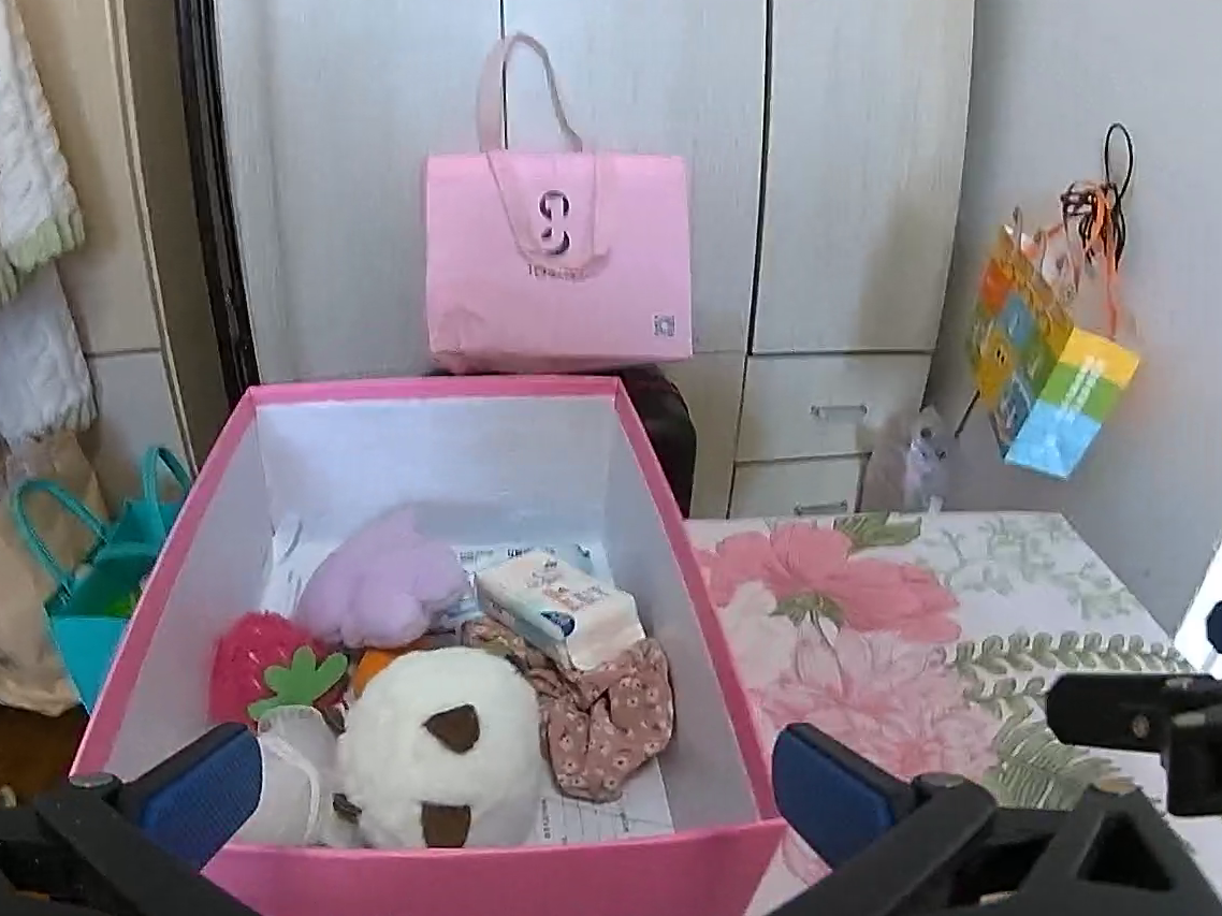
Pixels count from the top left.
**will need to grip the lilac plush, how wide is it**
6.5 centimeters.

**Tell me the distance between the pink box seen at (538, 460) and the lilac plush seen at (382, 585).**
14.2 centimeters.

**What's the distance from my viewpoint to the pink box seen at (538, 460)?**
44.6 centimeters.

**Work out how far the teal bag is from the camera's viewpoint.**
95.8 centimeters.

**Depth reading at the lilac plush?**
34.2 centimeters.

